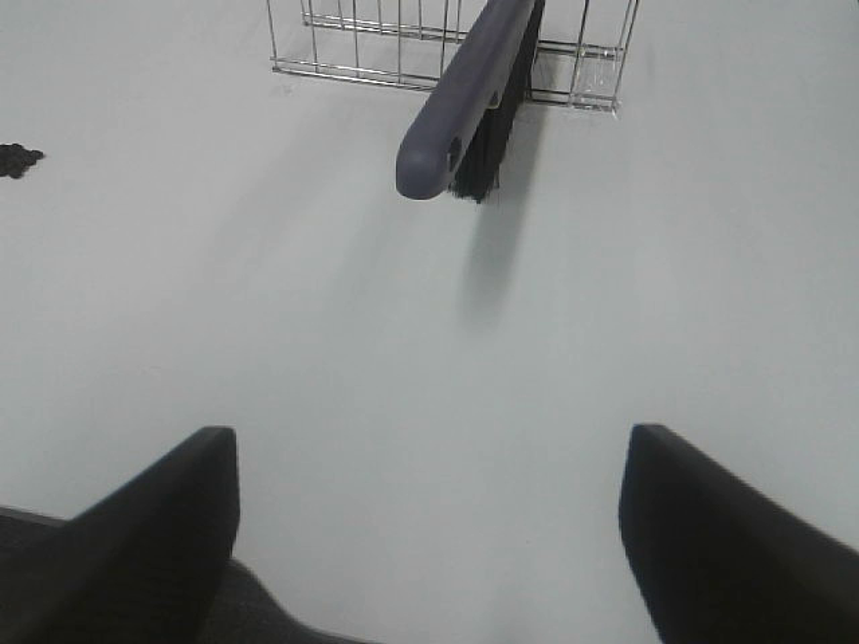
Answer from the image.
<question>Based on the hand-eye camera, up or down to aim at the brush at 470,87?</question>
<answer>To point right at the brush at 470,87, the image-frame shift for the gripper is up.</answer>
<question>For alignment with the brush at 470,87, is a rightward move of the end effector required?</question>
<answer>yes</answer>
